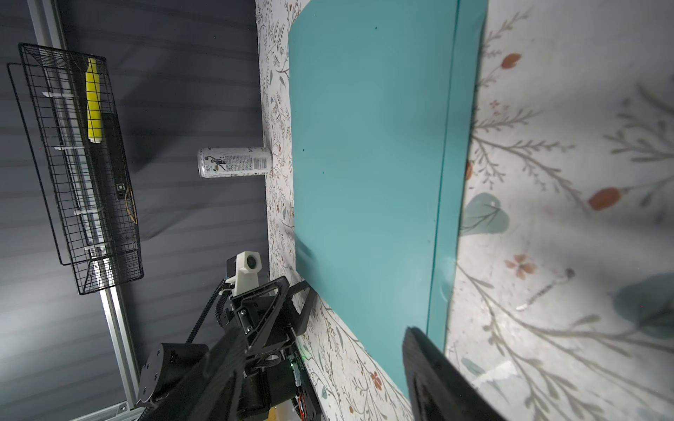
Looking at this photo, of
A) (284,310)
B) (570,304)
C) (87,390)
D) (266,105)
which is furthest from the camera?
(87,390)

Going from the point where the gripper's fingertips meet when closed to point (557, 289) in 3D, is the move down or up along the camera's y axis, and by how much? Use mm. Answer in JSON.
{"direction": "up", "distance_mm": 19}

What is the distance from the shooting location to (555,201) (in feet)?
0.299

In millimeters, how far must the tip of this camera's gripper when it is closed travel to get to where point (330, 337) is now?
250

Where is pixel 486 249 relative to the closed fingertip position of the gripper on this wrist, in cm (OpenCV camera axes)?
(8.1, -3.0, 2.2)

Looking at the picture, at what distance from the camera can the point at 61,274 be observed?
514mm

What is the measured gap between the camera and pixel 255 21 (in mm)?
569

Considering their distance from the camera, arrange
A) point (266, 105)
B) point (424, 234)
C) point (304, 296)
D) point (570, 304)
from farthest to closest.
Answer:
point (266, 105) > point (304, 296) > point (424, 234) > point (570, 304)

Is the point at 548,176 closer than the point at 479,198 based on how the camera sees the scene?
Yes

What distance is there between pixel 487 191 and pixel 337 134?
154 mm

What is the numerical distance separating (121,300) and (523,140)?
78.7 centimetres

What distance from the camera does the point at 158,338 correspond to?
646 millimetres

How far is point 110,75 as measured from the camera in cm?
48.4

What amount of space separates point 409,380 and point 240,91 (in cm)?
64.4

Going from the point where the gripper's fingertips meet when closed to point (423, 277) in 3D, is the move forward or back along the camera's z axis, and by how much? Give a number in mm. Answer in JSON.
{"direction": "forward", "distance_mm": 59}

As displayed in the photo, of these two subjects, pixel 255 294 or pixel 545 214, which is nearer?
pixel 545 214

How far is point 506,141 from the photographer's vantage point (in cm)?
10.4

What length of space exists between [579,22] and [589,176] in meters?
0.049

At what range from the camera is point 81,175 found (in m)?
0.481

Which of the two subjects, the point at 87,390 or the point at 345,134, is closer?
the point at 345,134

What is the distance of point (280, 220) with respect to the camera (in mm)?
506

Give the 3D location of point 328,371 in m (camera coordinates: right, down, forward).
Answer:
(0.006, 0.221, 0.335)

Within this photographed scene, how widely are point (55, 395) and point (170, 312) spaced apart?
284 millimetres

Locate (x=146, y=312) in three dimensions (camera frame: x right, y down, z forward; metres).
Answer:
(-0.465, 0.264, 0.619)

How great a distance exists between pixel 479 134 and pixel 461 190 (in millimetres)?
27

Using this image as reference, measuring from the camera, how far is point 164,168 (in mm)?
561

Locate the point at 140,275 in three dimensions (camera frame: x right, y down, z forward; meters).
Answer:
(-0.360, 0.128, 0.462)
